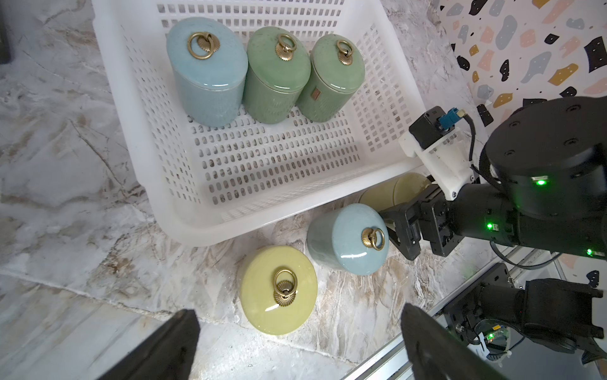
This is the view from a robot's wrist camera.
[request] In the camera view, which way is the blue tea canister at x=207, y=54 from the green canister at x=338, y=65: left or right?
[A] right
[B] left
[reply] [B]
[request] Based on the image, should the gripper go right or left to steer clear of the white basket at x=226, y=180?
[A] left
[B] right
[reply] [B]
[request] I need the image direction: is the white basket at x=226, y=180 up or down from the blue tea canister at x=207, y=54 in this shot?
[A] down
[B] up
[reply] [A]
